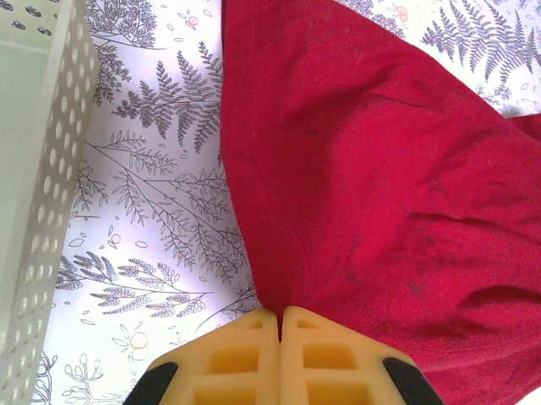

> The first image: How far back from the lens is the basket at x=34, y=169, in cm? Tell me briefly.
Its depth is about 13.9 cm.
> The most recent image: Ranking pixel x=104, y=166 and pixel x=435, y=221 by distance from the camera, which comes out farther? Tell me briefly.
The farther one is pixel x=435, y=221.
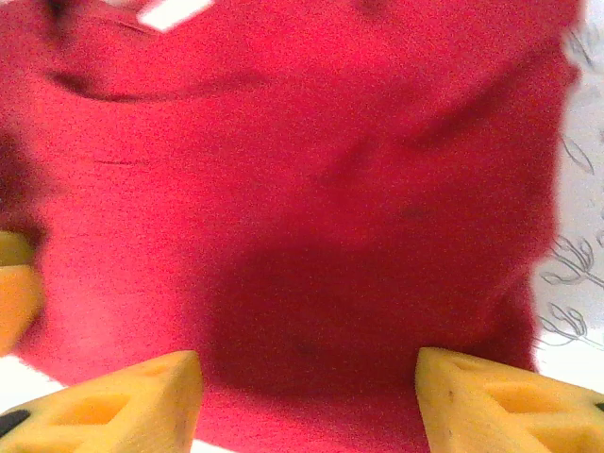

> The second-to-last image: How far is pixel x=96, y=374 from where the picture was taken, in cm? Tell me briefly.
It's 20.0 cm away.
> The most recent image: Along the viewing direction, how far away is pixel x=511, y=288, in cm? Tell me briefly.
Approximately 10.7 cm.
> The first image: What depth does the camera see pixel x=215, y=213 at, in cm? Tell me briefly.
It's 23.7 cm away.
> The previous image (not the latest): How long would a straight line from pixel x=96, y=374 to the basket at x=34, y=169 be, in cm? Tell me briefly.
Looks like 13.5 cm.
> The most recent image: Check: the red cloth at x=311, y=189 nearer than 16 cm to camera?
Yep
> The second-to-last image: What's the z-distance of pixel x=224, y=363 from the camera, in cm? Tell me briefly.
7.3 cm from the camera.
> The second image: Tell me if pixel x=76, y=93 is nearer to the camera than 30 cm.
Yep
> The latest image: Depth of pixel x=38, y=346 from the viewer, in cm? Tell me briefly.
13.2 cm or so.
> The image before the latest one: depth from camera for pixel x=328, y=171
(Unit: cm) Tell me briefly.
23.5 cm or so.
